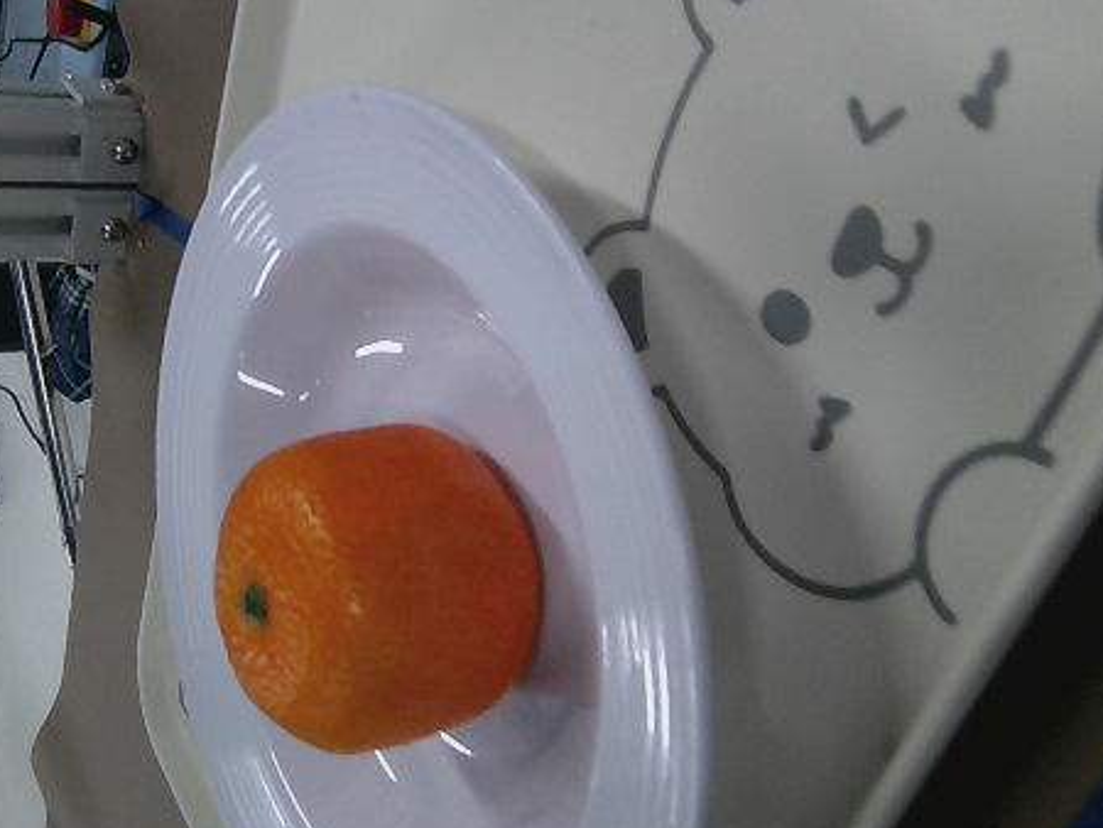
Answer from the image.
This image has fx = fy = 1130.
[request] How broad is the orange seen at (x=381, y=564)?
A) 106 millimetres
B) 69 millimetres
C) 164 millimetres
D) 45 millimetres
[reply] B
